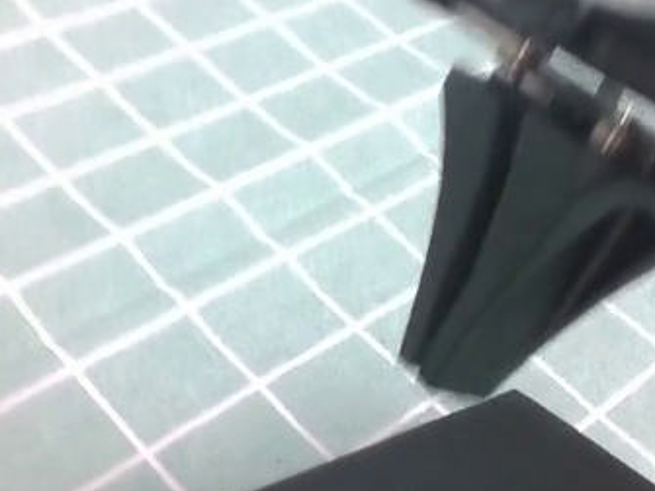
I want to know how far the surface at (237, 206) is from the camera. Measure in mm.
460 mm or so.
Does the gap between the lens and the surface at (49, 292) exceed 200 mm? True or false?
True
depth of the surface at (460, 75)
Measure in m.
The depth is 0.262 m.
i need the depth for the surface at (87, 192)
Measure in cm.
Close to 44.8 cm.
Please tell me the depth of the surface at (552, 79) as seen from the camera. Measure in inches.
Roughly 9.9 in from the viewpoint.
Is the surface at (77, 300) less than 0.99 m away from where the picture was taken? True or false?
True
